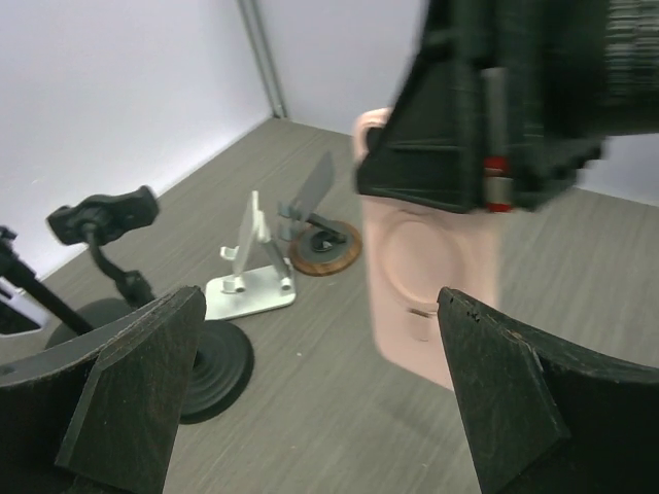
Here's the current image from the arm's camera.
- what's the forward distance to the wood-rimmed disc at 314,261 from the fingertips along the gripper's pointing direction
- about 8.7 in
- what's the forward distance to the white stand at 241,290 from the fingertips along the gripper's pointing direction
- about 6.3 in
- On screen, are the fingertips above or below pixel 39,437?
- above
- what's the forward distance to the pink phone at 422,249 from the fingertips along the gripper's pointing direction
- about 1.9 in
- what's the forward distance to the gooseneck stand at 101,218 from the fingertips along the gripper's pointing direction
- about 4.7 in
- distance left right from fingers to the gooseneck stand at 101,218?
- left 6.3 in
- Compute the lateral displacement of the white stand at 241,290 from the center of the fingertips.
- left 3.5 in
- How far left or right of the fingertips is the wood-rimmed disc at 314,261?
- left 0.6 in
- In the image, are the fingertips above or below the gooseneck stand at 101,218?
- below
